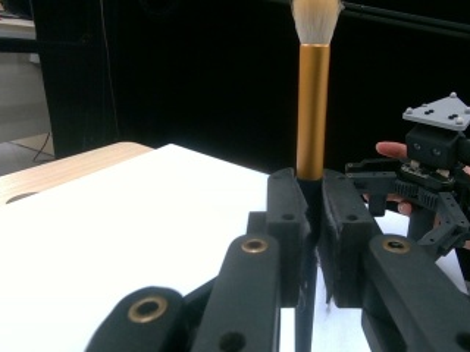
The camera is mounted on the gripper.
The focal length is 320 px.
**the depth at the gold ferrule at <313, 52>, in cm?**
8.9 cm

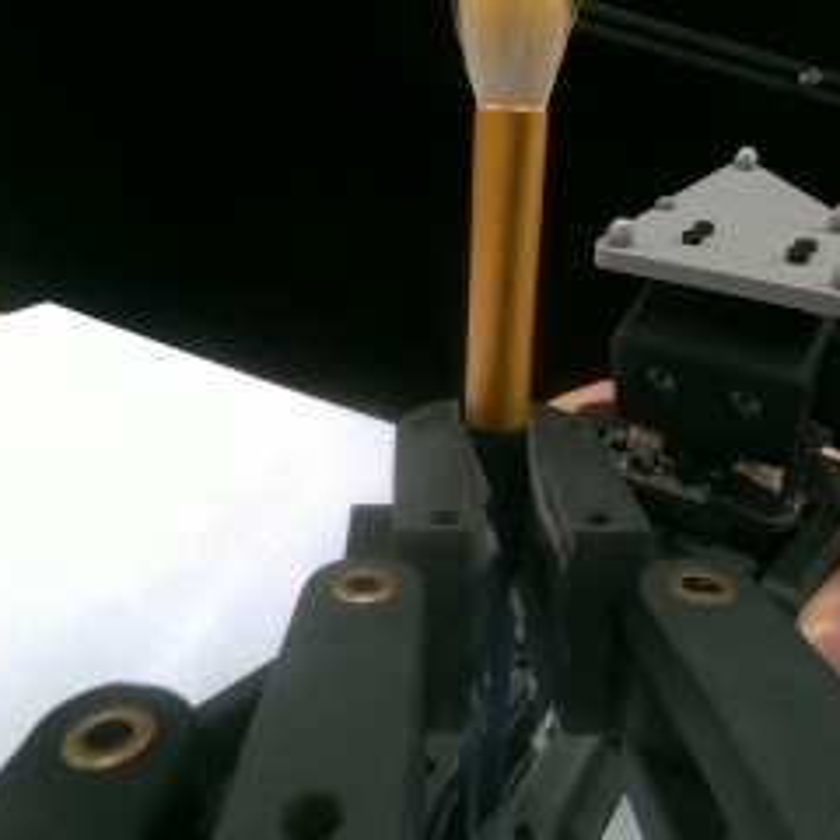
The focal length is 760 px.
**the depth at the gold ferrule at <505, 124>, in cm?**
8.9 cm

